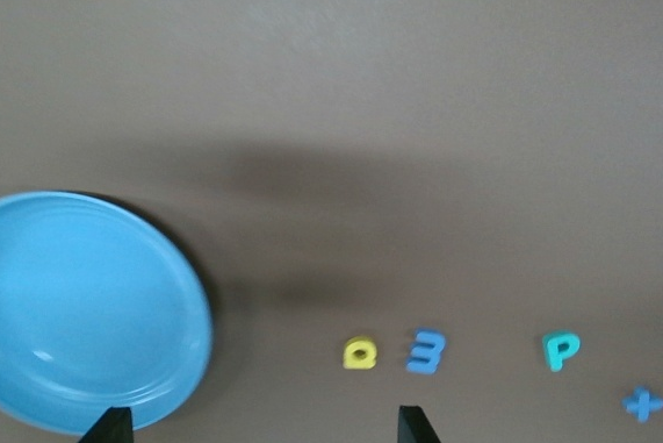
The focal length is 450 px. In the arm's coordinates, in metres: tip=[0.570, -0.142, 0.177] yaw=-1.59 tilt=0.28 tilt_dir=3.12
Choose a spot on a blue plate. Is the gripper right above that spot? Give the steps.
Blue plate: pixel (71, 313)
Spot straight below the gripper: (280, 242)
Offset right in the image ~ -0.162 m
Offset up in the image ~ -0.052 m
Image right, in the arm's axes = (cos(yaw), sin(yaw)) = (cos(-1.59), sin(-1.59)) = (-0.019, -1.000)
Image up, in the arm's axes = (-sin(yaw), cos(yaw)) = (1.000, -0.019)
Move = offset right * image right + offset up * image up = -0.162 * (-0.019, -1.000) + (-0.052) * (1.000, -0.019) = (-0.049, 0.163) m
Target = tip + move = (0.570, -0.142) + (-0.049, 0.163) = (0.521, 0.021) m
Length of the move = sqrt((-0.049)**2 + 0.163**2) = 0.170 m
Lined up (within 0.02 m)? 0.170 >= 0.02, so no
